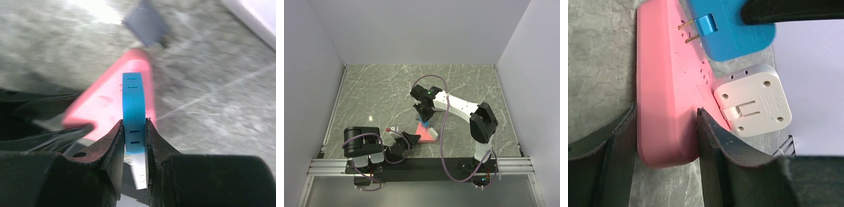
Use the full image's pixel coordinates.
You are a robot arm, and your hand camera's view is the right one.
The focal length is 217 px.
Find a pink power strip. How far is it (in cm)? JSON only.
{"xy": [667, 90], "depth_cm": 13.4}
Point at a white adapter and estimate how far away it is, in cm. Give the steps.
Location: (752, 98)
Endpoints: (723, 113), (783, 91)
Span in pixels = sqrt((783 - 723)^2 + (113 - 91)^2) = 64 px
Actual span ≈ 5.7 cm
Depth = focal length * actual span / span in pixels = 217 * 5.7 / 64 = 19.3 cm
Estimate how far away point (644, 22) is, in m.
0.16
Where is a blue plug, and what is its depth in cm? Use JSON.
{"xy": [730, 7], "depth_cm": 15.3}
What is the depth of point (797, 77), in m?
0.63
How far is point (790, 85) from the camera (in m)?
0.65
